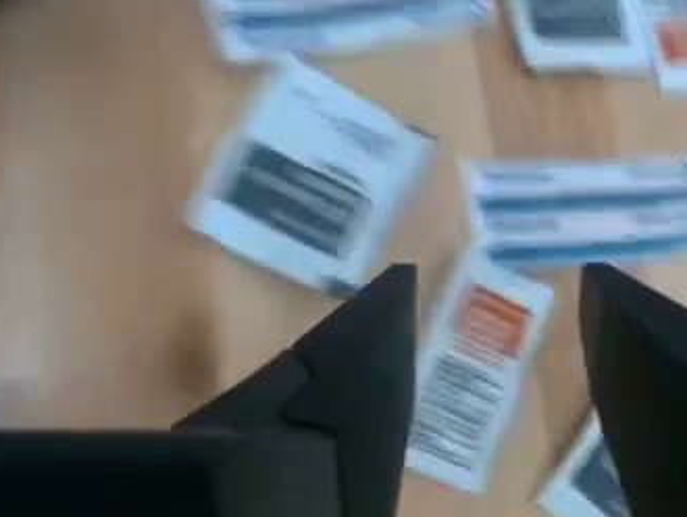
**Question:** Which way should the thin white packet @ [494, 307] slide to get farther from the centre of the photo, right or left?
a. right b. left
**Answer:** a

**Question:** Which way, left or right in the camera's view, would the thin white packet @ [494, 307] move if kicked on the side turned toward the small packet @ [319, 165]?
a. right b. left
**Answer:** a

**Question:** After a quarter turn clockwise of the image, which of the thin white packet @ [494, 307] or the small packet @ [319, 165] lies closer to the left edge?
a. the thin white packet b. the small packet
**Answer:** a

